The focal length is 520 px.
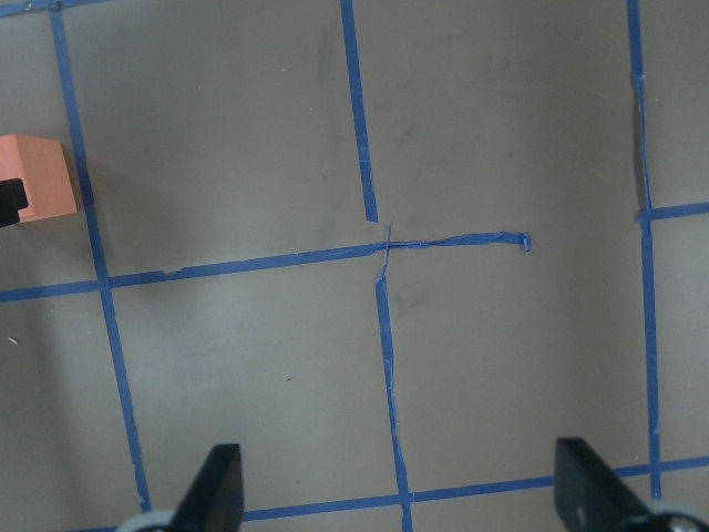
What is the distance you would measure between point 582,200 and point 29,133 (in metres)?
0.478

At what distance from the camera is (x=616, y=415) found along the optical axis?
475mm

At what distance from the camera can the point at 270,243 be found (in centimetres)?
45.1

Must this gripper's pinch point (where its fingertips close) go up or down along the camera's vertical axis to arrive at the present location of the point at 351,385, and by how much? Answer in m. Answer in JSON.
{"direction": "down", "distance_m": 0.051}

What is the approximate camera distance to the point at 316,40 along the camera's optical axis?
428mm

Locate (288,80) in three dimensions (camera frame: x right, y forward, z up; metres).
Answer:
(-0.057, 0.432, 0.156)

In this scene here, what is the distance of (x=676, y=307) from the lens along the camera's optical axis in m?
0.460

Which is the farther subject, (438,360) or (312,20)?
(438,360)

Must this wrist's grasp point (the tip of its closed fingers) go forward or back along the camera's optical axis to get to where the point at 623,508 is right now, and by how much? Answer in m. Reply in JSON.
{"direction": "back", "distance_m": 0.051}

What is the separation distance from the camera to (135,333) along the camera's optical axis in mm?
462

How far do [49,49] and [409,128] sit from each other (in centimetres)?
30.9

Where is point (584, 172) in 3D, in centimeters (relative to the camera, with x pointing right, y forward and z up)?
(19.6, 44.3, 8.1)

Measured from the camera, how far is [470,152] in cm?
44.1

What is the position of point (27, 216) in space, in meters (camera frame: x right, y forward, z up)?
(-0.251, 0.391, 0.038)

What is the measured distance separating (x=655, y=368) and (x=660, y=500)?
0.132m

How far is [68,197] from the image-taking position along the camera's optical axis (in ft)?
1.431

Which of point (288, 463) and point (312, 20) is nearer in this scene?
point (312, 20)

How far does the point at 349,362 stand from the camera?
46.7 cm

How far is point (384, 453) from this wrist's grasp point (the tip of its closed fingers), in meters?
0.340

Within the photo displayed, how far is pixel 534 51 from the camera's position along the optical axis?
1.408ft

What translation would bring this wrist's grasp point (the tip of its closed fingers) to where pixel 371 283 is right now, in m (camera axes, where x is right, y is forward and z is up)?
(0.001, 0.297, 0.042)

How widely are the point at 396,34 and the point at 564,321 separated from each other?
0.289m

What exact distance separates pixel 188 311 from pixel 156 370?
63 mm

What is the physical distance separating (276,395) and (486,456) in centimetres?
20.4

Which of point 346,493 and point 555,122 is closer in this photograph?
point 555,122
